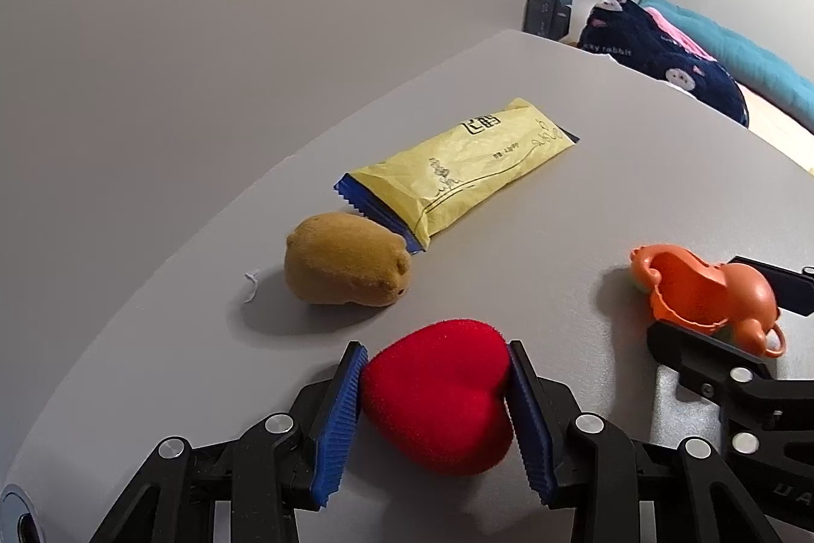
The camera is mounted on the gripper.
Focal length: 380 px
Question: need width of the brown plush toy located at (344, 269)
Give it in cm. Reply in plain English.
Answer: My estimate is 3 cm.

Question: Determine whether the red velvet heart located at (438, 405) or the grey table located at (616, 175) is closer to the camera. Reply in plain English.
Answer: Pretty sure it's the red velvet heart.

